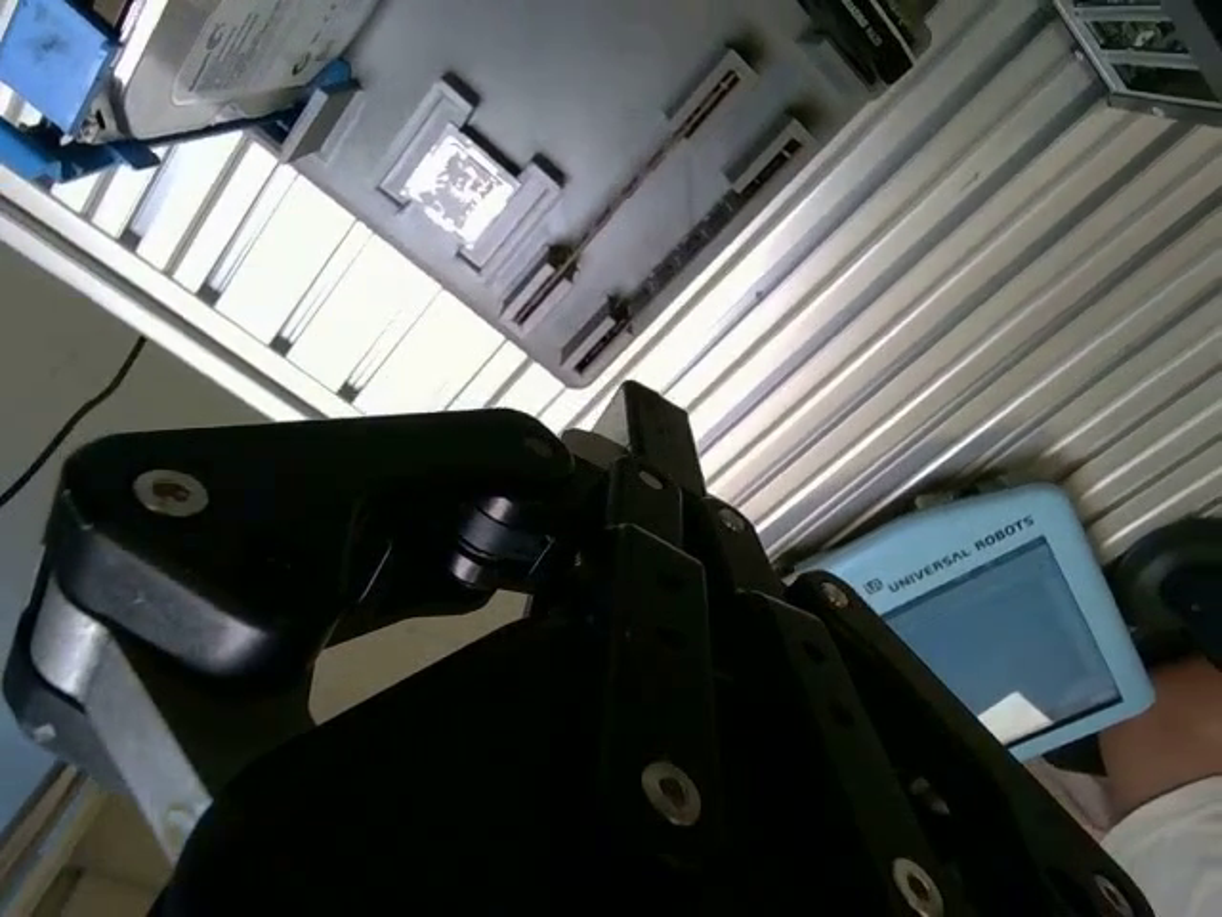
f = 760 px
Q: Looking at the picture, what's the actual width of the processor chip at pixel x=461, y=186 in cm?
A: 3.7 cm.
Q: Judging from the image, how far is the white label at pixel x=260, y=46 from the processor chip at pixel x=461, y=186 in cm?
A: 10.1 cm.
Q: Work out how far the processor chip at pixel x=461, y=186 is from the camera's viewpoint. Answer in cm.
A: 31.8 cm.
